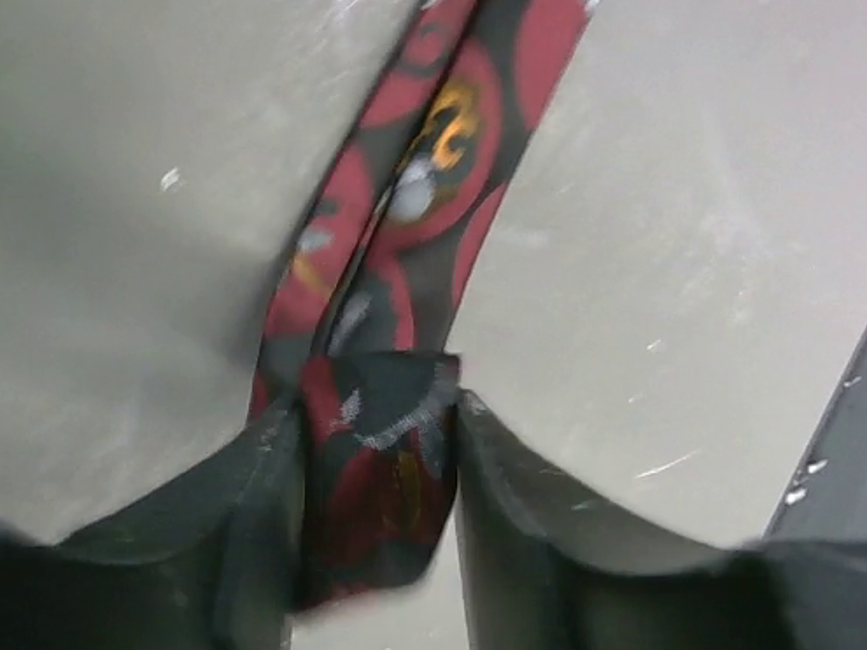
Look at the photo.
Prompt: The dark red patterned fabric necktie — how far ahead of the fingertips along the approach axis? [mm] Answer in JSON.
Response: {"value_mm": 82}

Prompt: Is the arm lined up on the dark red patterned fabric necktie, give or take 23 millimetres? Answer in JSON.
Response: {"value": true}

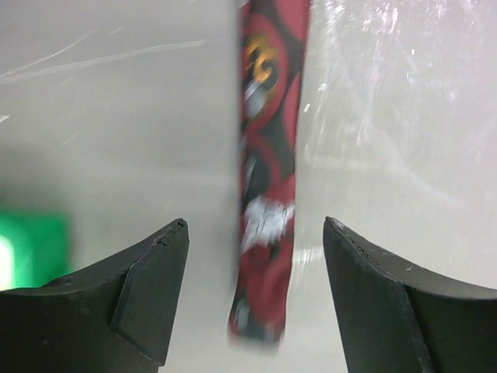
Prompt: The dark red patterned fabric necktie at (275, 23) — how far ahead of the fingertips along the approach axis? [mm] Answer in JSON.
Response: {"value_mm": 111}

